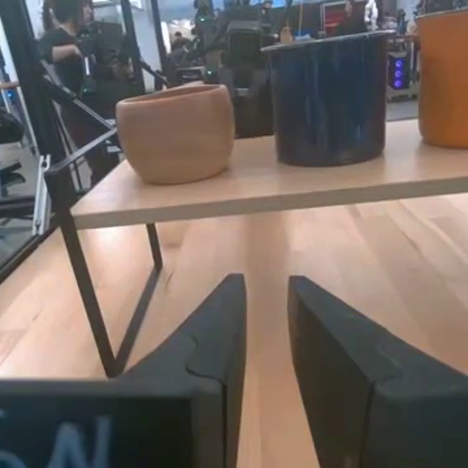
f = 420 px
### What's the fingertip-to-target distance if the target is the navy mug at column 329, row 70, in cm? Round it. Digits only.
24

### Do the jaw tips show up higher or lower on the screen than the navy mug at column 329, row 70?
lower

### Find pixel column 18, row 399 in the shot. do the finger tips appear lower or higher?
higher

